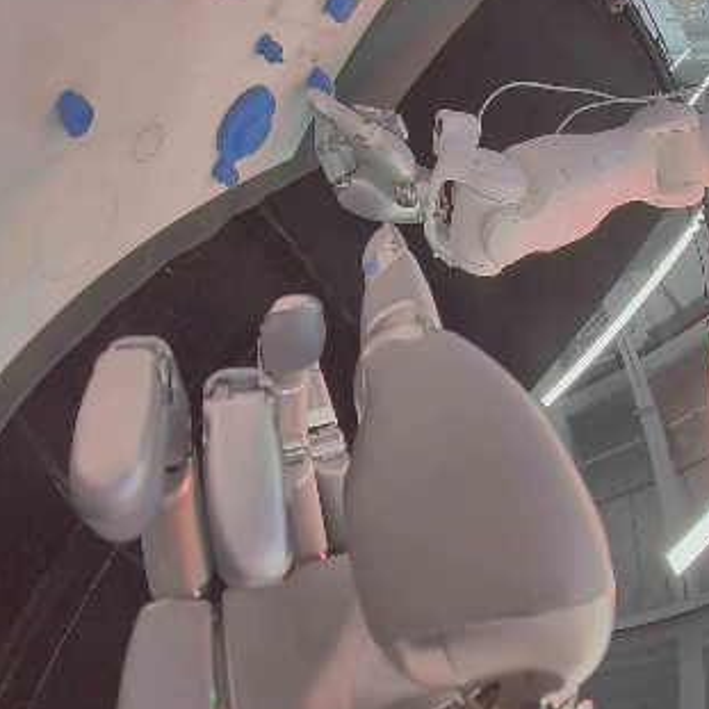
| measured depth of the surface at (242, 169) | 12.0 in |
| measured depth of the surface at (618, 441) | 83.2 in |
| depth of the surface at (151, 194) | 7.8 in |
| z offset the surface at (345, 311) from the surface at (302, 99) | 24.6 in |
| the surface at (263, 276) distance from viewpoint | 32.1 in |
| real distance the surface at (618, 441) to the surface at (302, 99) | 125.6 in |
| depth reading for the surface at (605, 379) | 88.6 in |
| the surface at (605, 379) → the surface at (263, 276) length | 116.7 in |
